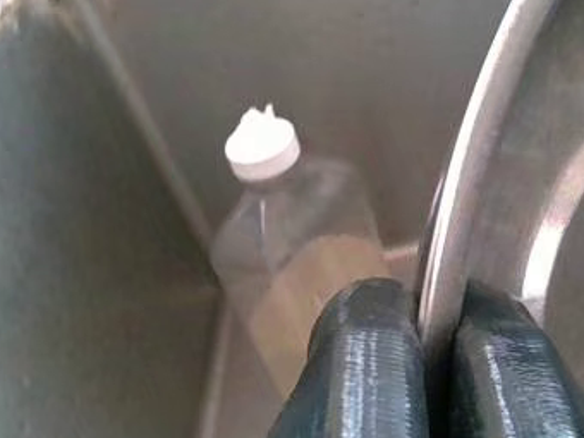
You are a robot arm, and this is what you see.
(1) From this vantage point, how far off is the point at (110, 146)? Measure in m.
Solution: Close to 0.344 m.
(2) Is it the point at (253, 19) or the point at (567, 323) that's farther from the camera?
Solution: I'd go with the point at (253, 19).
(3) From the camera, how far is the point at (263, 28)? Measure in m.
Solution: It's about 0.344 m away.
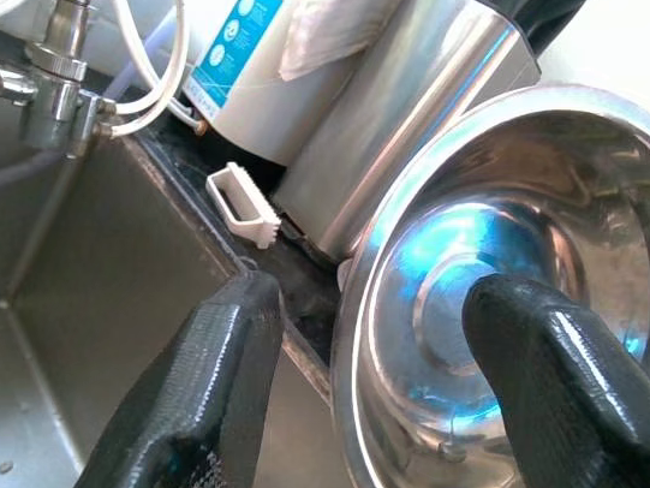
(4) From this vantage point, how far off is the point at (588, 240)? Measure in m.
Solution: Close to 0.164 m.
(5) Is it the point at (638, 319) or the point at (369, 57) that's farther from the camera?
Solution: I'd go with the point at (369, 57).
(6) From the camera, how far is the point at (364, 297)? Measure in m.
Solution: It's about 0.109 m away.
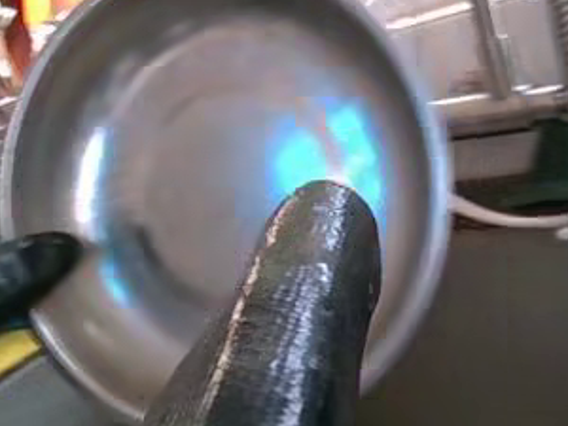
(7) From this vantage point, how far off is the point at (423, 218)? Measure in m.
Solution: Close to 0.270 m.
(8) Is it the point at (108, 341) or the point at (466, 89) that's farther from the camera?
Solution: I'd go with the point at (466, 89).
(9) From the camera, how far is the point at (237, 120)? Measure in m.
Solution: It's about 0.330 m away.
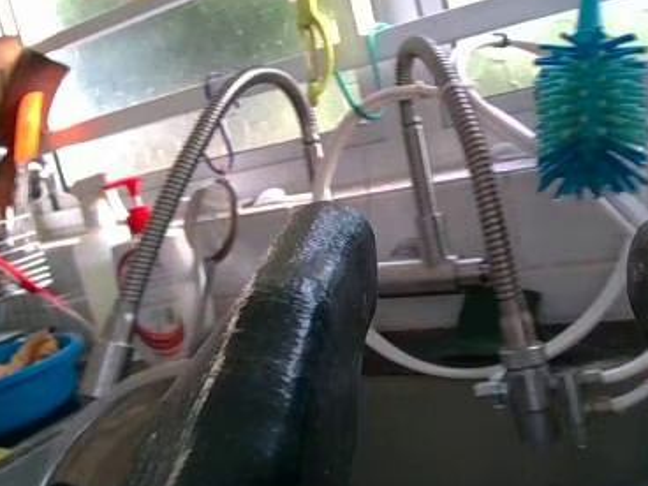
(10) From this vantage point, how far off is the point at (544, 280)? Measure in m.
Solution: Close to 0.521 m.
(11) Is it the point at (67, 171) or the point at (544, 312) that's farther from the camera?
Solution: I'd go with the point at (67, 171).
(12) From the camera, how far is the point at (310, 29)? Measure in m.
Solution: It's about 0.586 m away.
